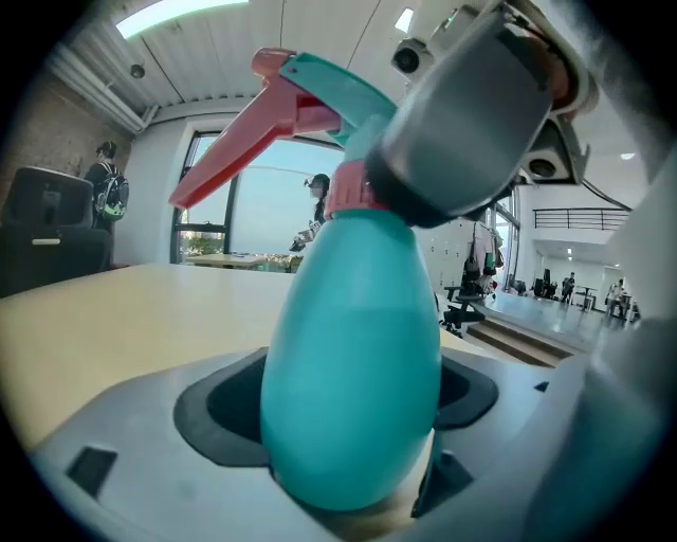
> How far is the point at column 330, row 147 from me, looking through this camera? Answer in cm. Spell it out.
one hundred ninety-one centimetres
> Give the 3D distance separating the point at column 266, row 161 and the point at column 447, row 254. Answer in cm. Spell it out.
two hundred seventy-three centimetres
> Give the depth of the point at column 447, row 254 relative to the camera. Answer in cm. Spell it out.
one hundred ninety-five centimetres
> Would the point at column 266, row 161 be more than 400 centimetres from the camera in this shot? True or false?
false
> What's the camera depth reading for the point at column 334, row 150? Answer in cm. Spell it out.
one hundred ninety-five centimetres
